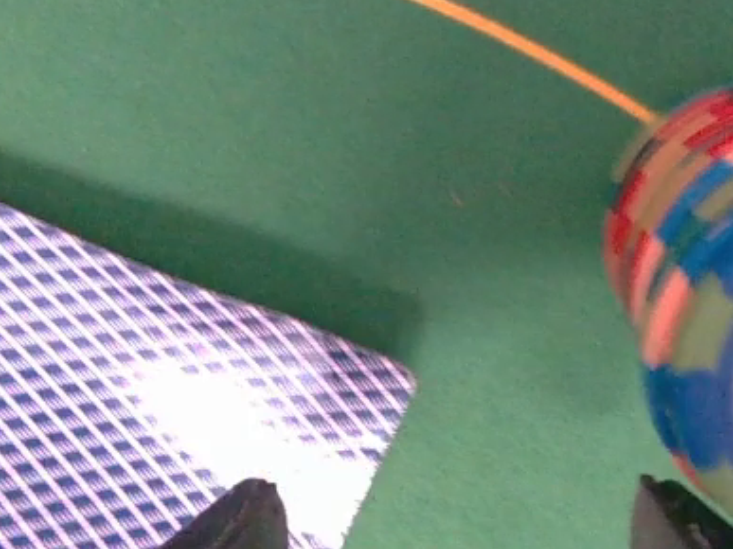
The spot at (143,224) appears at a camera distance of 0.105 meters.
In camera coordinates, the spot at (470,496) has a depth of 0.115 meters.
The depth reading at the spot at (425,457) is 0.113 meters.
